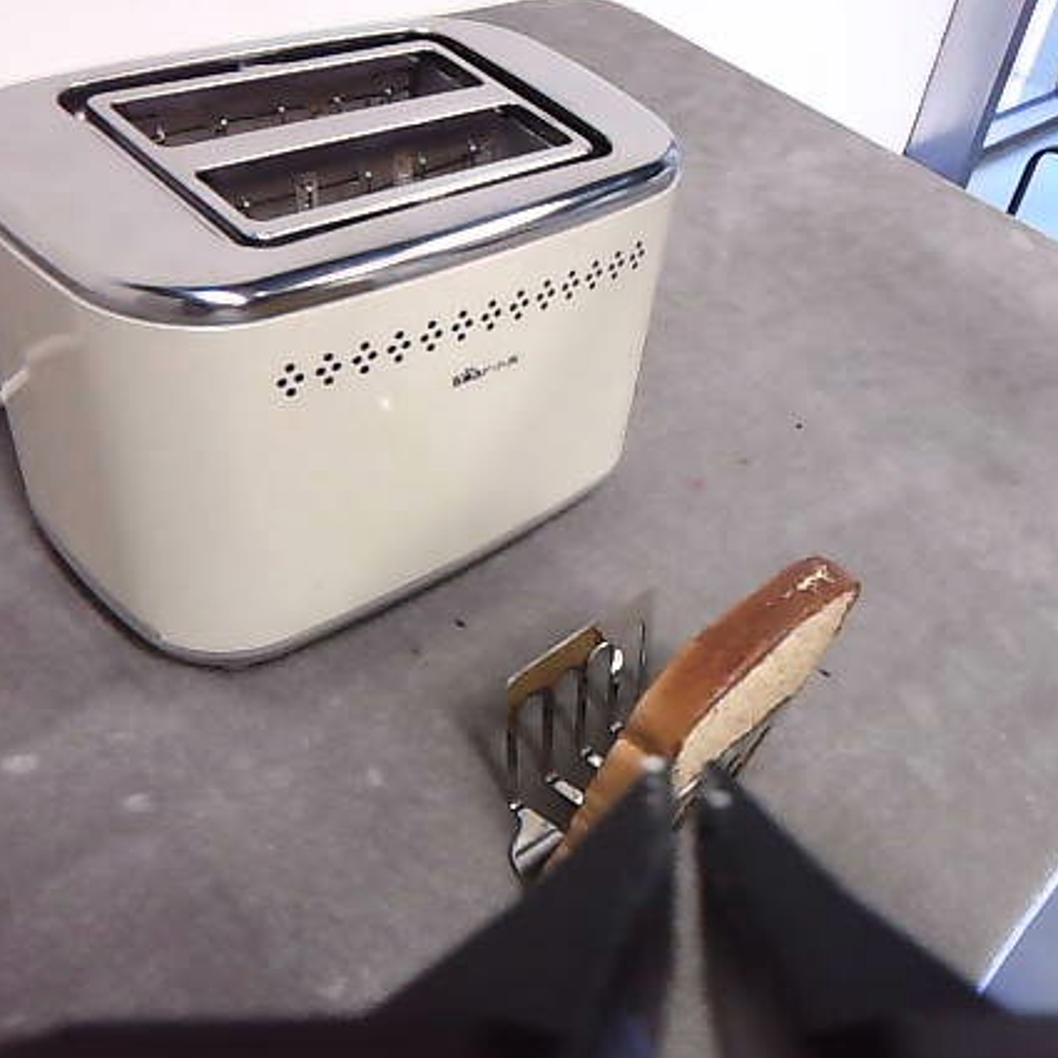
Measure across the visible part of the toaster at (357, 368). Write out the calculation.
True size ≈ 22.3 cm
Edge pixels: (283, 44), (408, 590)
Apparent size = sqrt((408 - 283)^2 + (590 - 44)^2) = 560 px
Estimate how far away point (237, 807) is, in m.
0.413
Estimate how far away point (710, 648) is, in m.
0.329
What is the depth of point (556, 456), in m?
0.506
